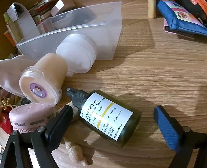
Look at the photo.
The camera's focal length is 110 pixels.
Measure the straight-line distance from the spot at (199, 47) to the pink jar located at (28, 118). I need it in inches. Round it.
about 13 in
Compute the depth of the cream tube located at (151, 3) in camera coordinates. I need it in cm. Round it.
about 23 cm
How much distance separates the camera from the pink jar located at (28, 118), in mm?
about 81 mm
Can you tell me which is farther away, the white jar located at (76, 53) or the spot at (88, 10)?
the spot at (88, 10)
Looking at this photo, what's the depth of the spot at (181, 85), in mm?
about 123 mm
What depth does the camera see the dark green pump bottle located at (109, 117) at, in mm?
about 84 mm
